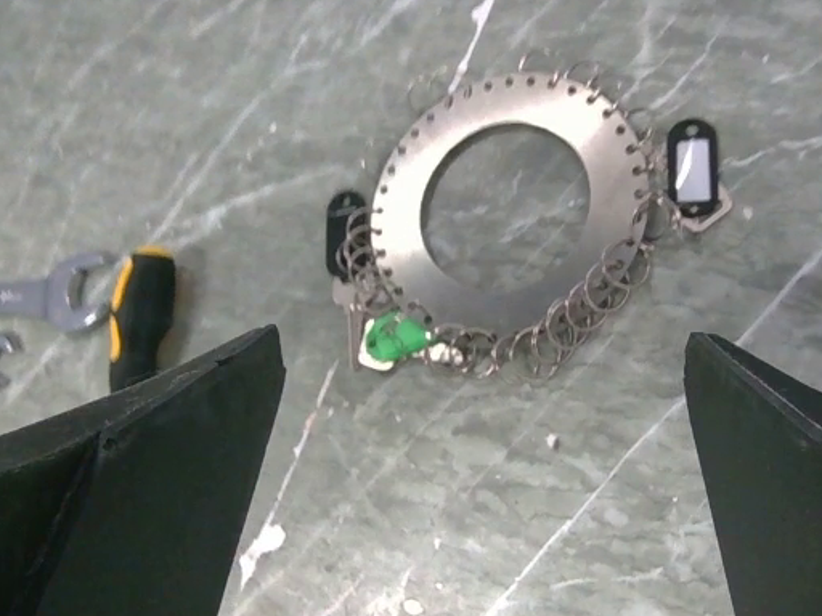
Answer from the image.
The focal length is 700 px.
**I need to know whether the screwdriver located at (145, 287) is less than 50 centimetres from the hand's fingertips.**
Yes

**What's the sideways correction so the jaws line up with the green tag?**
4.9 centimetres to the left

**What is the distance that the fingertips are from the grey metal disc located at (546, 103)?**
Around 21.8 centimetres

